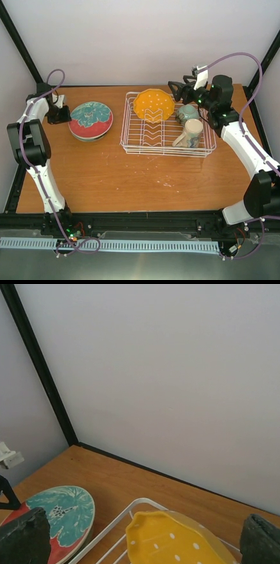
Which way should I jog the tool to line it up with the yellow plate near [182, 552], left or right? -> Right
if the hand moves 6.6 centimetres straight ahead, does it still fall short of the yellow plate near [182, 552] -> Yes
